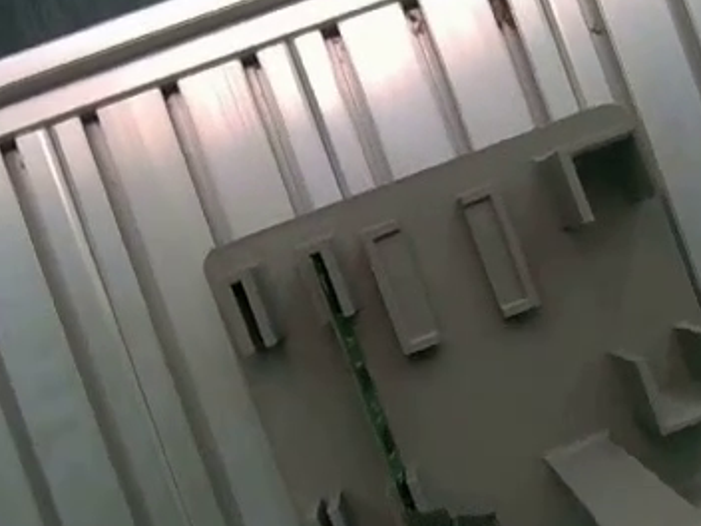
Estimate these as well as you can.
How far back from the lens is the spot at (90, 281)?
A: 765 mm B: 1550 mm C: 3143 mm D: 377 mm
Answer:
D
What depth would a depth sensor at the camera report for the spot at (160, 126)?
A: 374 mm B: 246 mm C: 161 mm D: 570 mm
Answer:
A
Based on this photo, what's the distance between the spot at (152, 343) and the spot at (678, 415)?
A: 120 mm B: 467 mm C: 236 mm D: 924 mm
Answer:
C
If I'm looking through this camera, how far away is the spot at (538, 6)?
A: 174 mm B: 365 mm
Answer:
B
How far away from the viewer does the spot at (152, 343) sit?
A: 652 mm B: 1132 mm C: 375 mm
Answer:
C
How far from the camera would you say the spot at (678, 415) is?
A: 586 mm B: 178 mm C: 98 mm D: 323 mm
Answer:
D
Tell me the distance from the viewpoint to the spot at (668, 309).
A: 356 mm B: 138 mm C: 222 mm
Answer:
A
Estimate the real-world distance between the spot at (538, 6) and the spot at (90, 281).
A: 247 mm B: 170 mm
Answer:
A
